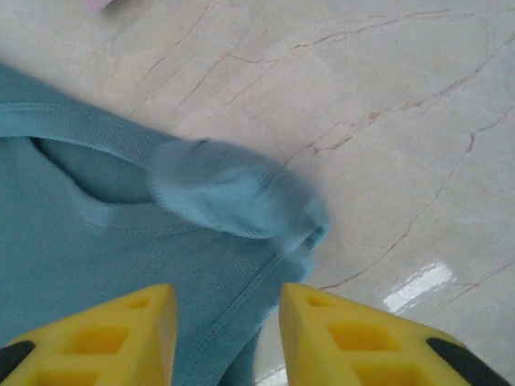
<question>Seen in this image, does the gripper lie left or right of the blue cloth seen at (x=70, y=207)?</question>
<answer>Right</answer>
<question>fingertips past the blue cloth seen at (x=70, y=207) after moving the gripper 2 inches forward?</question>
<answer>No</answer>
